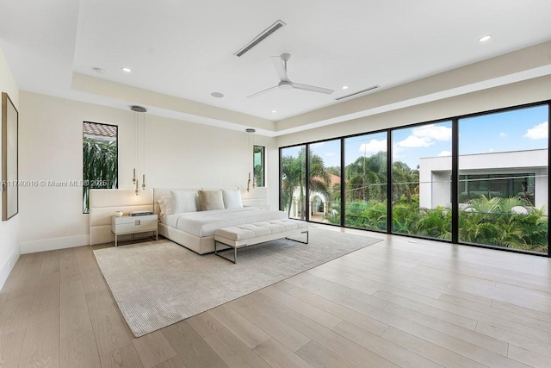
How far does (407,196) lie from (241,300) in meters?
4.46

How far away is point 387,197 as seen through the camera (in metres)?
5.73

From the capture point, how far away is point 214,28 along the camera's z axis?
2889 mm

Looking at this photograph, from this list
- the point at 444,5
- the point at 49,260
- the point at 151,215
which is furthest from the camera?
the point at 151,215

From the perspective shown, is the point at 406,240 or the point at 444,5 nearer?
the point at 444,5

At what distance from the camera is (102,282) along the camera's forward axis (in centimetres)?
297

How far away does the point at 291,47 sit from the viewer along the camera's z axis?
331 centimetres

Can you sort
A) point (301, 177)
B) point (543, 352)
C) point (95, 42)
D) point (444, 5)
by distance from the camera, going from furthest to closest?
1. point (301, 177)
2. point (95, 42)
3. point (444, 5)
4. point (543, 352)

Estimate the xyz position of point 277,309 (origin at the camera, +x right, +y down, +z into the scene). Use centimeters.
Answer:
(2, 119, 235)

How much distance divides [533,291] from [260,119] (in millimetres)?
6074

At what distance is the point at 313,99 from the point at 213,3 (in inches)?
128

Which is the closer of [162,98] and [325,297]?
[325,297]

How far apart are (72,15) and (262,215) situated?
3.84 metres

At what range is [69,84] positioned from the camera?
12.8ft

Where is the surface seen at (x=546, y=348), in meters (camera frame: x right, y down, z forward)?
(1.97, 1.19, 1.79)

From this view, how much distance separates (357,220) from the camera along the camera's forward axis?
6312 mm

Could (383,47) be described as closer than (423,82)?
Yes

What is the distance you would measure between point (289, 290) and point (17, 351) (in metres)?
2.22

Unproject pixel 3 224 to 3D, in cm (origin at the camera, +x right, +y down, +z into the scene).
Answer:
(-329, 49, 299)

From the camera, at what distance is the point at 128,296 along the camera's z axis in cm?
257

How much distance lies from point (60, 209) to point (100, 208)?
59 centimetres

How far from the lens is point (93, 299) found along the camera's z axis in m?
2.53

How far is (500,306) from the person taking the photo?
7.84 feet
